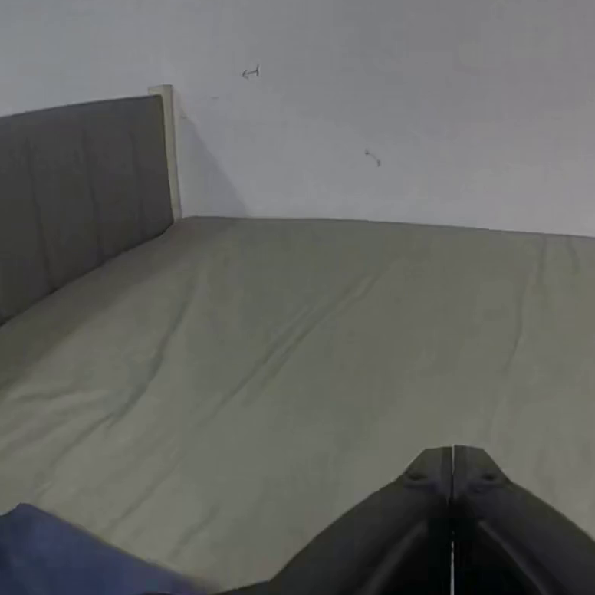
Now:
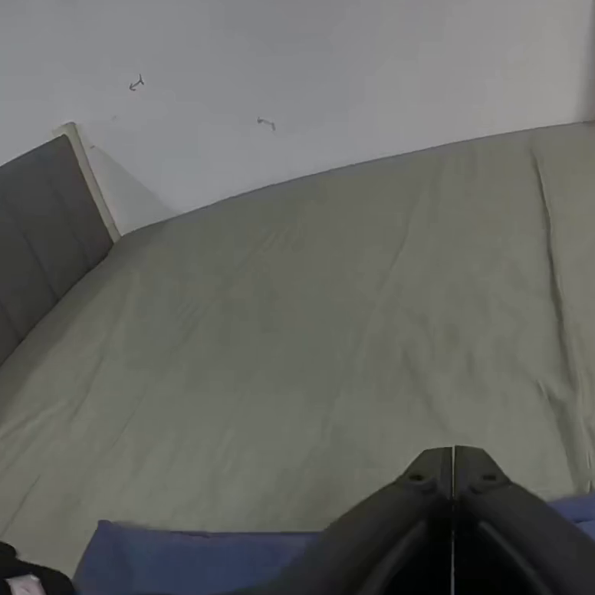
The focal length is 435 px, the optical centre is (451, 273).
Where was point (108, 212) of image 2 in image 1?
[177, 187]
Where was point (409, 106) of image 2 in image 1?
[518, 186]
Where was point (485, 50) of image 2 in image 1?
out of view
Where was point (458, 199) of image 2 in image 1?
[567, 300]
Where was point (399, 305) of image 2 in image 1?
[525, 404]
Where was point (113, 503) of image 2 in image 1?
[173, 550]
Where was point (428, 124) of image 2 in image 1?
[531, 208]
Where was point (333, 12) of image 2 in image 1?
[474, 70]
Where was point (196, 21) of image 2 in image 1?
[334, 31]
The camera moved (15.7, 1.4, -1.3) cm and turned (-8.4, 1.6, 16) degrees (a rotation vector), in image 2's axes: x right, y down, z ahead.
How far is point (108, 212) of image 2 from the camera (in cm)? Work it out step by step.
In image 1: (177, 187)
Lens distortion: too large to triangulate
Depth by eye ≈ 103.4 cm
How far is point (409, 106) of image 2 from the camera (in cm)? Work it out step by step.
In image 1: (518, 186)
Lens distortion: too large to triangulate
Depth by eye ≈ 103.8 cm
